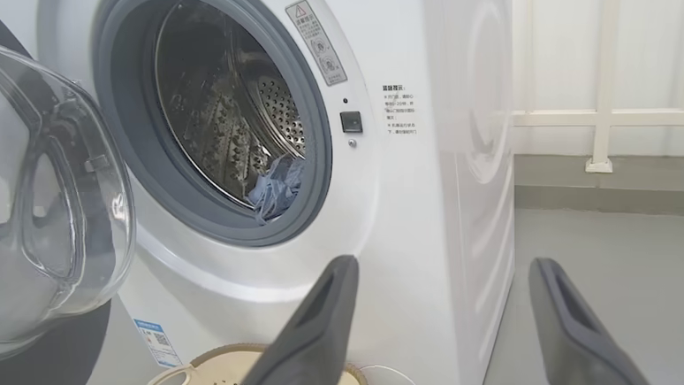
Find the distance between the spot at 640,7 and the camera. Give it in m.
Its depth is about 1.096 m.
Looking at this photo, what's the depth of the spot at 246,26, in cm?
49.7 cm or so.
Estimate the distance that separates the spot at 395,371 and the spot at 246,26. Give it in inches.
Looks like 18.0 in.
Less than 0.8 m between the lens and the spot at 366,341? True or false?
True
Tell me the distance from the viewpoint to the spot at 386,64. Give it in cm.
Close to 41.1 cm.
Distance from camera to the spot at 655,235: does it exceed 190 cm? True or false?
False
